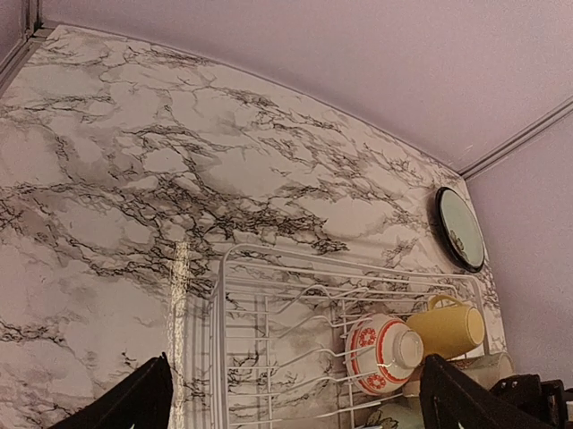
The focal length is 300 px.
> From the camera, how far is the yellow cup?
The estimated depth of the yellow cup from the camera is 33.9 cm.
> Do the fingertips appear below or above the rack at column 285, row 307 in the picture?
The fingertips appear below the rack at column 285, row 307 in the picture.
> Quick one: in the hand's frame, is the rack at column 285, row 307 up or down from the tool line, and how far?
In gripper coordinates, the vertical correction needed to align with the rack at column 285, row 307 is 15.7 cm down.
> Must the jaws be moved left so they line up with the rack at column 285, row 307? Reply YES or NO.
YES
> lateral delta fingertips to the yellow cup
Lining my fingers up with the yellow cup takes a sideways move of 20.7 cm right.
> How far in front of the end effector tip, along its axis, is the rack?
Measured along the approach axis, the fingertips are short of the rack by 21.6 cm.
